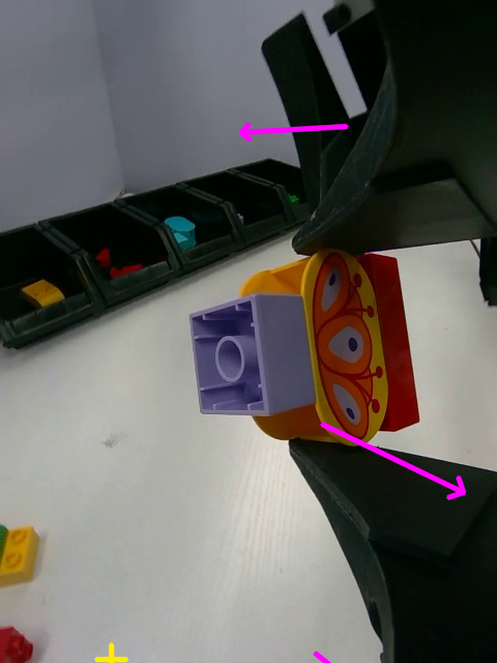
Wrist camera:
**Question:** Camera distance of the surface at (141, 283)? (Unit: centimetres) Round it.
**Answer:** 53 centimetres

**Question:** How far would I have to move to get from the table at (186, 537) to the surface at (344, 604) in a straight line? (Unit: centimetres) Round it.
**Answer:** 12 centimetres

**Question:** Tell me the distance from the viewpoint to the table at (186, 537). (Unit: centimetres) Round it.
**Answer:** 31 centimetres

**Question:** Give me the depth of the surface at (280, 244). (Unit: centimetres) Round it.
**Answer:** 70 centimetres

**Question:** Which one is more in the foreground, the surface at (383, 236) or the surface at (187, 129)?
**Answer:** the surface at (383, 236)

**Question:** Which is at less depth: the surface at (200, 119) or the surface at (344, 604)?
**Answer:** the surface at (344, 604)

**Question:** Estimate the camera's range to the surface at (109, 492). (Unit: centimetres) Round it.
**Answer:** 34 centimetres

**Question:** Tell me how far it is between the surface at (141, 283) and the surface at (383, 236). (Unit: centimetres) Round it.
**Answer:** 46 centimetres

